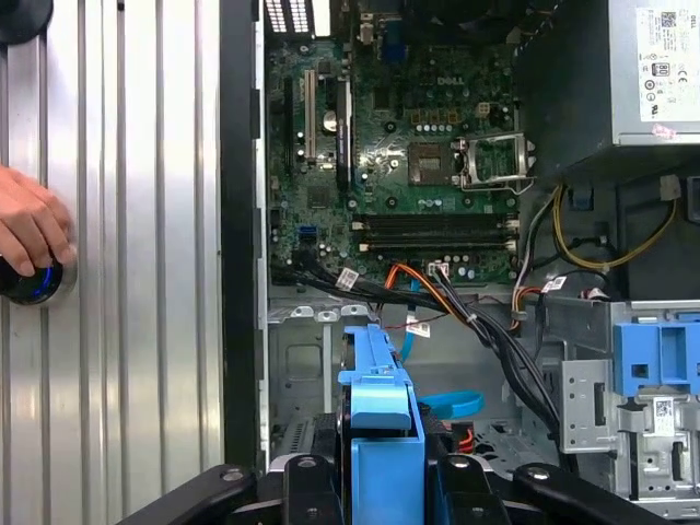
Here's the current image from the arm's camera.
I need to know: is the point at column 216, row 488 over 2 inches from the camera? Reply YES or NO. -> YES.
how far away is the worktop at pixel column 131, row 219 from the camera in this shot -> 17.3 inches.
If I drew a straight line from the round button at pixel column 27, row 279 to the worktop at pixel column 131, row 219, how long would it be? -> 4.2 inches.
From this vantage point, how far off is the round button at pixel column 27, row 279? -> 15.5 inches.
Is the camera closer to the point at column 197, row 161 than to the point at column 481, row 36? Reply YES or NO. -> NO.
Depth reading at the point at column 549, row 206? -> 16.5 inches.
